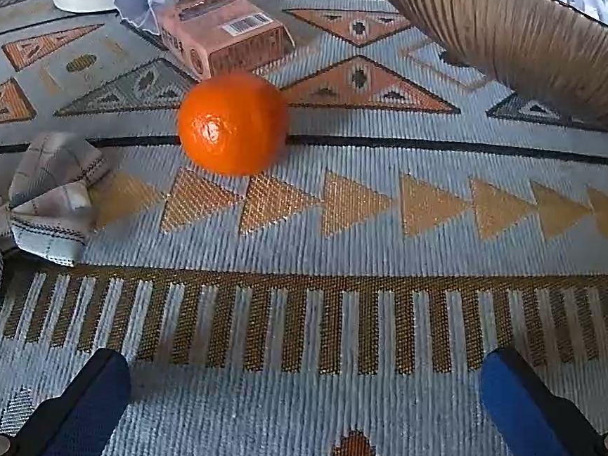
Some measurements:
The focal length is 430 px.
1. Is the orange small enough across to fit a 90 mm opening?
yes
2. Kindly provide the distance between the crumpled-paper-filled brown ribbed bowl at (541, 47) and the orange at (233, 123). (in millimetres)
104 mm
